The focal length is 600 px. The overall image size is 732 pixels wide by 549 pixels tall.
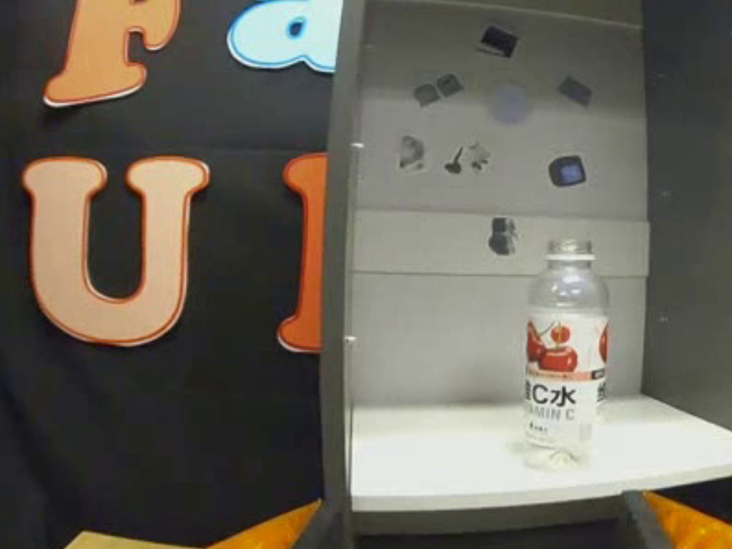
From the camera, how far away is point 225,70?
921 millimetres

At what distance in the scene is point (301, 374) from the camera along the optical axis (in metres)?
0.938

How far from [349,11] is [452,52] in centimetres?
39.4

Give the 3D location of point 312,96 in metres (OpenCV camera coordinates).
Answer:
(-0.096, -0.329, 0.931)

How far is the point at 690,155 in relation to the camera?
0.604 meters

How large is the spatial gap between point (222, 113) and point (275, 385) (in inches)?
20.01

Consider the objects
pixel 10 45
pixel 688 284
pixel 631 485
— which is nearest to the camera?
pixel 631 485

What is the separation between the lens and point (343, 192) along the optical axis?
1.231ft

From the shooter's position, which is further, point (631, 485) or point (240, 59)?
point (240, 59)

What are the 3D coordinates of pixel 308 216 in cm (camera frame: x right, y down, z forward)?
(-9.1, -10.2, 91.7)

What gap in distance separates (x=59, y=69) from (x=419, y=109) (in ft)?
2.213

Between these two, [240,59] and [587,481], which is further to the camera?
[240,59]

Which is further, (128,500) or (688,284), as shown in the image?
(128,500)

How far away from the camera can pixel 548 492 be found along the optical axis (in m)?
0.411

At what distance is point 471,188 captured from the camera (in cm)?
74.4

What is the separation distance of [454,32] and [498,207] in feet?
0.918

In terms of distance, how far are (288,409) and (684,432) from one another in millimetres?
620

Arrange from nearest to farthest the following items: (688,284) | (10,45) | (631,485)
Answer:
(631,485), (688,284), (10,45)

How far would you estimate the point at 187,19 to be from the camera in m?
0.915

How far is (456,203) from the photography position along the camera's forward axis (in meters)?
0.744

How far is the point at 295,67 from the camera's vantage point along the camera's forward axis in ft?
3.044

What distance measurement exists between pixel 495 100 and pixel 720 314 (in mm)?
425

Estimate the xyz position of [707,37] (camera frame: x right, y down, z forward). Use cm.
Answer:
(38.1, -30.9, 54.0)
